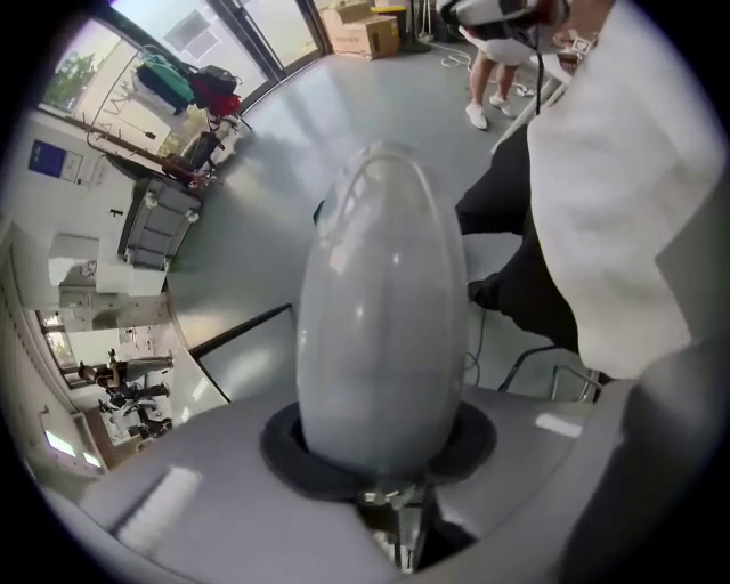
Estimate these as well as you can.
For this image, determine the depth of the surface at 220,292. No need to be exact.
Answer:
123 cm
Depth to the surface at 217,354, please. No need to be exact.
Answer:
125 cm
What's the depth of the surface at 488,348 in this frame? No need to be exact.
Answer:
89 cm
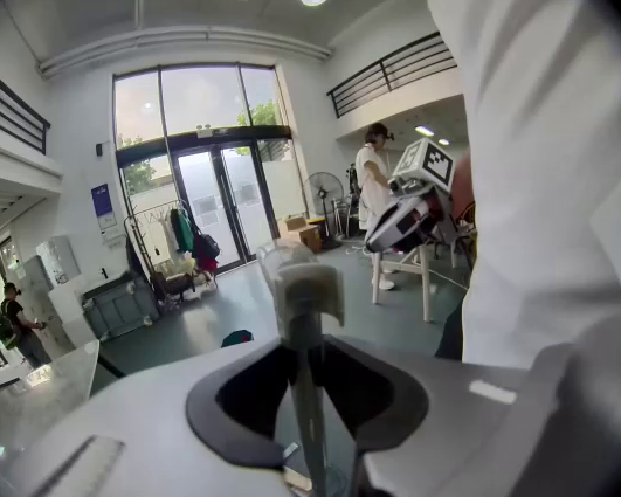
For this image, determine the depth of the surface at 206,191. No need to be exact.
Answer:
273 cm
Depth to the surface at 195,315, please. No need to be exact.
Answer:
184 cm
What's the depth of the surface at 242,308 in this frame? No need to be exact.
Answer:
185 cm
